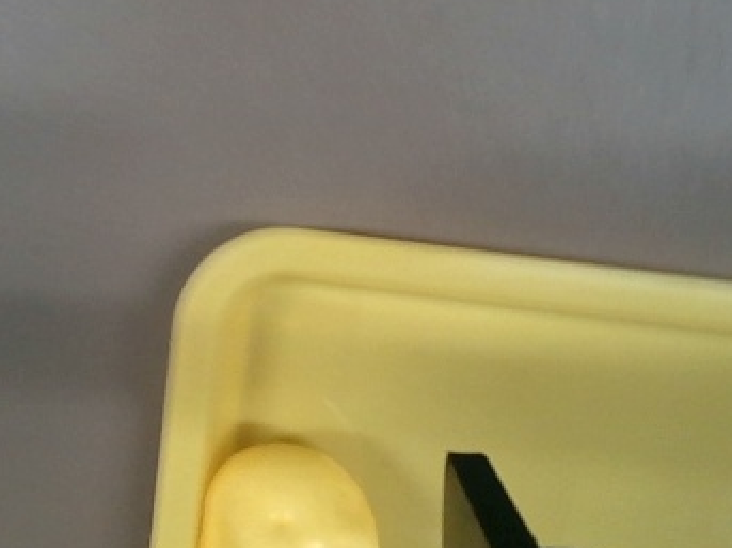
1. I'd like the distance from the camera to pixel (x=50, y=506).
A. 0.314 m
B. 0.153 m
A. 0.314 m
2. Pixel (x=479, y=474) or pixel (x=216, y=24): which one is farther away from the camera?
A. pixel (x=479, y=474)
B. pixel (x=216, y=24)
B. pixel (x=216, y=24)
3. Please determine how far apart pixel (x=479, y=474) and pixel (x=216, y=24) are.
A. 0.189 m
B. 0.284 m
A. 0.189 m
4. What's the distance between pixel (x=50, y=506) and pixel (x=385, y=344)?
A. 0.058 m
B. 0.037 m
C. 0.092 m
D. 0.144 m
D. 0.144 m
5. Distance of pixel (x=342, y=468) from camera < 0.4 m?
A. No
B. Yes
B. Yes
6. What's the distance between pixel (x=152, y=288) and pixel (x=342, y=468)?
A. 0.093 m
B. 0.050 m
A. 0.093 m
